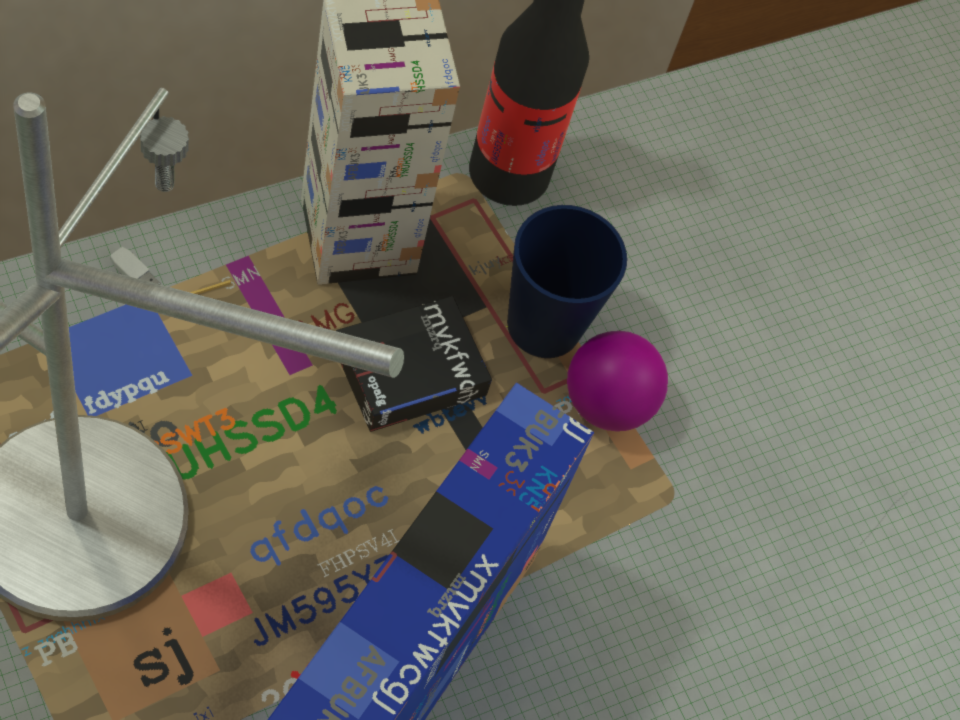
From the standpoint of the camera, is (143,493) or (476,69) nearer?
(143,493)

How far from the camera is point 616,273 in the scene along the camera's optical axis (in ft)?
3.786

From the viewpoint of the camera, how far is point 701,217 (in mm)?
1289

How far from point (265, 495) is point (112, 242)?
0.700 ft

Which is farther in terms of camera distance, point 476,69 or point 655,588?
point 476,69

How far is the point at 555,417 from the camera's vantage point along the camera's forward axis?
0.976 metres

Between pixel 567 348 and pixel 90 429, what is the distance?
0.321 meters

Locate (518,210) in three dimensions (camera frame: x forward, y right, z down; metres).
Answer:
(1.268, 0.027, -0.107)

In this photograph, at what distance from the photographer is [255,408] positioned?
116.2 cm

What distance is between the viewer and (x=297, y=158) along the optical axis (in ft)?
6.286

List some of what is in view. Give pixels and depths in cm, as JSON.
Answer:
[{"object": "plug", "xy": [131, 265], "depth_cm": 119.0}, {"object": "bolt", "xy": [164, 148], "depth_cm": 88.1}]

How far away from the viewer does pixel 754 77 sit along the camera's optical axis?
135.9cm

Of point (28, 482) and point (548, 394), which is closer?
point (28, 482)

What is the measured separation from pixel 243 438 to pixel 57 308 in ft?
0.980

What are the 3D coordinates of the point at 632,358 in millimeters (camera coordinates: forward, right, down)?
(1145, 98, -1)

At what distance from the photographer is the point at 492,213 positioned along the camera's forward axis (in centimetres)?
126.3

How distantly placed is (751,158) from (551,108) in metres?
0.218

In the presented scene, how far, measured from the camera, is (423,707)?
100.9 centimetres
